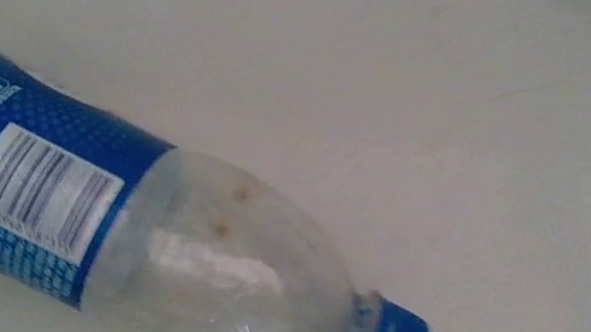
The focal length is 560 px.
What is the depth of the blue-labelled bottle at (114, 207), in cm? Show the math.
Real size ≈ 4.8 cm
Edges: (65, 301), (153, 136)
Size in the image = sqrt((153 - 65)^2 + (301 - 136)^2) = 187 px
Distance from the camera = focal length * real size / size in the image = 560 * 4.8 / 187 = 14.4 cm
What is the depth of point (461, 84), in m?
0.22
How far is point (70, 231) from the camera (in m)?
0.13
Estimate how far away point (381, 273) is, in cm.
20.7
